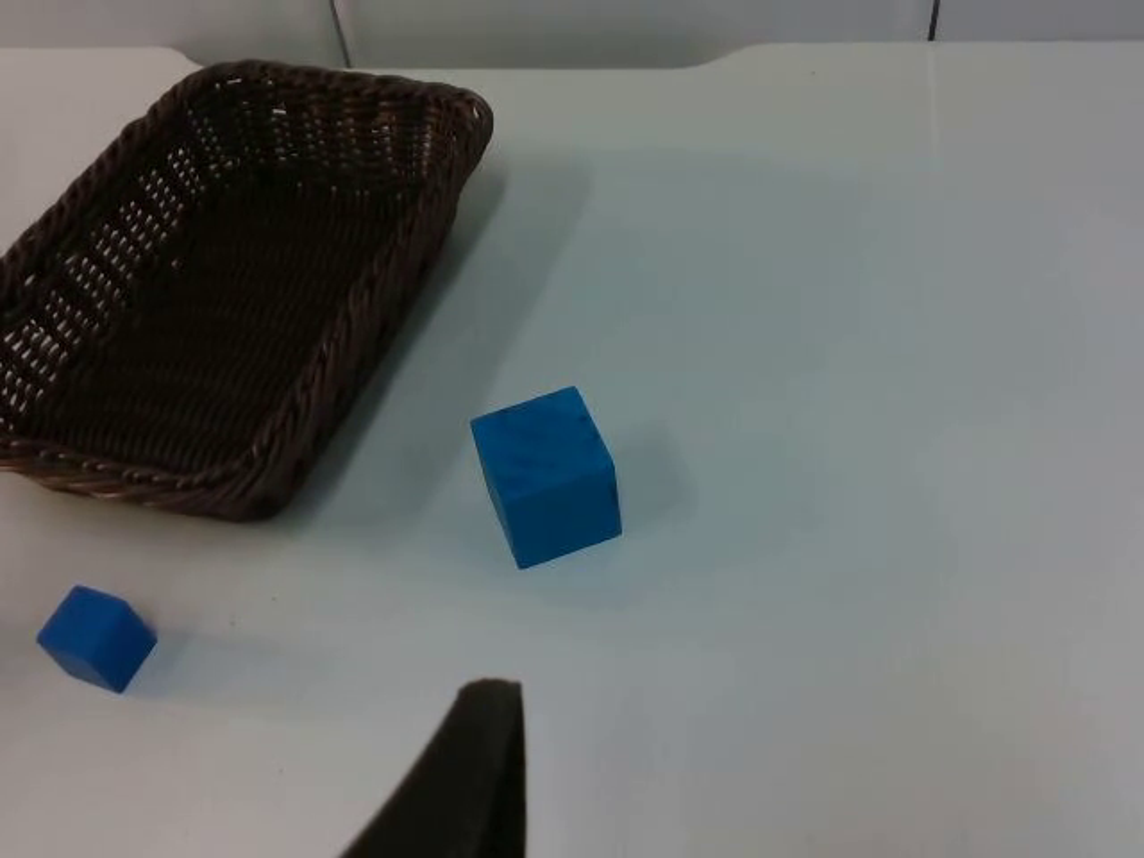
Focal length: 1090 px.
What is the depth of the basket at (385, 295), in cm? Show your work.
Physical size ≈ 18.5 cm
Edges: (55, 203), (387, 345)
Apparent size = √((387 − 55)² + (345 − 203)²) = 361 px
Distance from the camera = focal length × physical size ÷ apparent size = 1090 × 18.5 ÷ 361 = 55.9 cm
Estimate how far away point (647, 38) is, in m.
0.74
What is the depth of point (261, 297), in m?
0.59
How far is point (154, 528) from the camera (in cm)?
51.0
